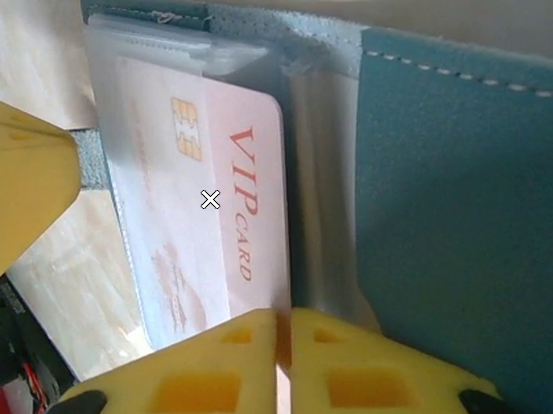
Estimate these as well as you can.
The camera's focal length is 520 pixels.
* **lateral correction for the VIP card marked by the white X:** left: 1.5 cm
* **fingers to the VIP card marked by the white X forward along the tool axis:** 1.8 cm
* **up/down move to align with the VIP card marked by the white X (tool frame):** up: 1.7 cm
